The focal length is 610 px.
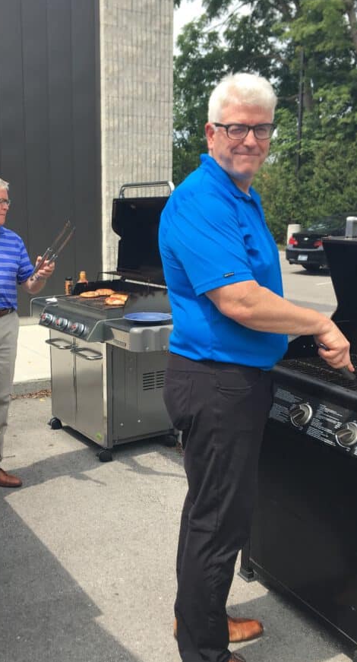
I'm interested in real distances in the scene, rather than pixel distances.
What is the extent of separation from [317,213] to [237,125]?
70.4ft

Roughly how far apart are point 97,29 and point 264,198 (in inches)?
699

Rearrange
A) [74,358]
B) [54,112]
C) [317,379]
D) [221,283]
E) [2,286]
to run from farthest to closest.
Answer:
[54,112] → [74,358] → [2,286] → [317,379] → [221,283]

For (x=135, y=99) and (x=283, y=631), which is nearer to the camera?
(x=283, y=631)

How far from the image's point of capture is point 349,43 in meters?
22.1

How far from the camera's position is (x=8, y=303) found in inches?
141

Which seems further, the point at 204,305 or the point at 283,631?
the point at 283,631

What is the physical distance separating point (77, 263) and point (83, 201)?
752 mm

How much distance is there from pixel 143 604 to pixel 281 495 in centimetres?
77

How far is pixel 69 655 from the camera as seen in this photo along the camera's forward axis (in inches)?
91.3

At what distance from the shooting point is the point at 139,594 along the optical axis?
2.68m

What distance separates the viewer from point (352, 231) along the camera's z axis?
2.75m

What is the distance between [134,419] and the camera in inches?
163

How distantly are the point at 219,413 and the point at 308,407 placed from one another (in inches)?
18.9

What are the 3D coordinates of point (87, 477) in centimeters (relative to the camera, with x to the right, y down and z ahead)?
(-57, 92, 384)

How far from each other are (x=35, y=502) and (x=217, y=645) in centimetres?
172

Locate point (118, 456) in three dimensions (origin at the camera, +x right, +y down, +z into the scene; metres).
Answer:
(-0.41, 0.85, 4.19)

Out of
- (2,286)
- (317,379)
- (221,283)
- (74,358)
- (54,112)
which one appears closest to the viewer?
(221,283)

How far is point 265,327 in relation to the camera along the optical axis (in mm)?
1813

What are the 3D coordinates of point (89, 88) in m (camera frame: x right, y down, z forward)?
(-1.06, -2.87, 7.23)

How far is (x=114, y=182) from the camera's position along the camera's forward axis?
24.3 ft

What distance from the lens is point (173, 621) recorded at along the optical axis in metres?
2.52

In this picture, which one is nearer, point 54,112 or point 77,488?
point 77,488
